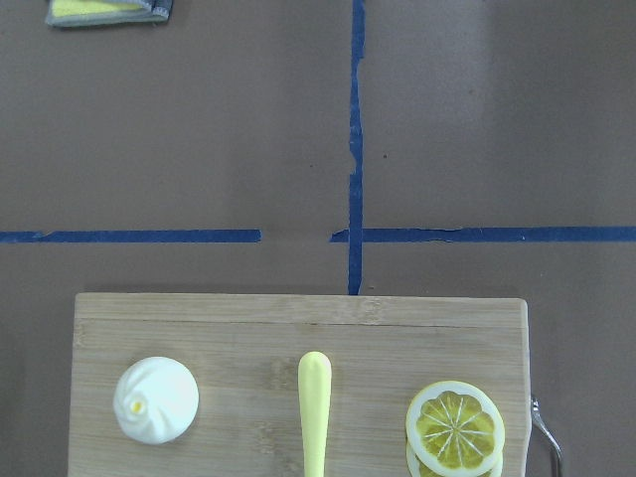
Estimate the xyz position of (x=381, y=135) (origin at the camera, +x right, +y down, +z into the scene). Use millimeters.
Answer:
(45, -74, 335)

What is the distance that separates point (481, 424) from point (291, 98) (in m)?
0.262

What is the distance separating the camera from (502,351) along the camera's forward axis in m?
0.291

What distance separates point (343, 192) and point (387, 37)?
11.9cm

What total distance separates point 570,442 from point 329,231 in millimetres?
210

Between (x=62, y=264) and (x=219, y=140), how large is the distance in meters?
0.170

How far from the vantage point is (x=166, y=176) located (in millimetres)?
370

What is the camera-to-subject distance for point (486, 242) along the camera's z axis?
314mm

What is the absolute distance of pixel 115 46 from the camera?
15.30 inches

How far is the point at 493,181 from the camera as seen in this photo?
31.6 cm

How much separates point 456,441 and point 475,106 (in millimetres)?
223

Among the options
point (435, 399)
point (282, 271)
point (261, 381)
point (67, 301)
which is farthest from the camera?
point (67, 301)

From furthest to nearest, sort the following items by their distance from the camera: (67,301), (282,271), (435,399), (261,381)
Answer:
(67,301) > (282,271) > (261,381) > (435,399)

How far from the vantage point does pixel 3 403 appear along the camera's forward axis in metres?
0.386

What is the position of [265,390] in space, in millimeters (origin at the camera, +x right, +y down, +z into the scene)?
(-37, 107, 321)

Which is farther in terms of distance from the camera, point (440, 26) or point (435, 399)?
point (440, 26)

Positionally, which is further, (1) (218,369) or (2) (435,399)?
(1) (218,369)

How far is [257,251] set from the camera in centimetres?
34.8

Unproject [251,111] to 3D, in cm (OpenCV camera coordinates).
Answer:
(-5.2, -9.8, 35.8)

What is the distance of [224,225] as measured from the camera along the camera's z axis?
1.169 ft

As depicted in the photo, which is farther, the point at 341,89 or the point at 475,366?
the point at 341,89

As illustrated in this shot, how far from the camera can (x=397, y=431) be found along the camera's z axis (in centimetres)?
30.0

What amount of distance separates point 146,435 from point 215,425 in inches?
1.82
